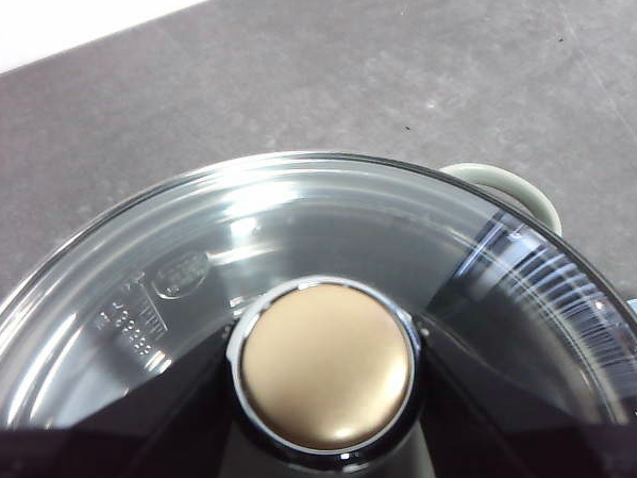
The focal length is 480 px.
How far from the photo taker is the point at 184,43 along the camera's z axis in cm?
51.3

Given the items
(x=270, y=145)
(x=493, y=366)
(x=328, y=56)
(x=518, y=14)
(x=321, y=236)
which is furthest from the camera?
(x=518, y=14)

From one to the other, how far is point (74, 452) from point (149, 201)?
0.159 metres

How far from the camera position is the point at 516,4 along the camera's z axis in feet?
1.820

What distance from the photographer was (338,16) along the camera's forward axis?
54.3 centimetres

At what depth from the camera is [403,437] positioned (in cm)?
10.9

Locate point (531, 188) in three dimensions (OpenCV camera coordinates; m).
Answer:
(0.105, -0.025, 0.237)

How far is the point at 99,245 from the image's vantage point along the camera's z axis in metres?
0.196

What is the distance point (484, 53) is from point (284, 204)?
0.386 meters

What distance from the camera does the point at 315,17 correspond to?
54.2cm

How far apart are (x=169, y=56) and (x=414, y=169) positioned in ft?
1.246

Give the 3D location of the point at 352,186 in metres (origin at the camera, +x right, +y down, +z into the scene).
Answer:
(0.015, -0.023, 0.213)

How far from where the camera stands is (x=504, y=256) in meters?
0.188

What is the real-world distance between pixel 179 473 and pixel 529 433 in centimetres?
5.9

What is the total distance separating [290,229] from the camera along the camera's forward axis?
21.1 centimetres

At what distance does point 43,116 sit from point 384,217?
0.385m

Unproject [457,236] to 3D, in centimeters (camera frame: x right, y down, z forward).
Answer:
(5.7, -0.1, 19.6)

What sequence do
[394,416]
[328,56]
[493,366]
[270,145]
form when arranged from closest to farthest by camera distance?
[394,416] → [493,366] → [270,145] → [328,56]

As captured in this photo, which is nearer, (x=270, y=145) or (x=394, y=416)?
(x=394, y=416)

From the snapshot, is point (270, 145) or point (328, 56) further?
point (328, 56)

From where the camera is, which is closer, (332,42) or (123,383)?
(123,383)

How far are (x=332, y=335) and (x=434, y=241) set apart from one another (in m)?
0.093

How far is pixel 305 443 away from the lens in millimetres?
107
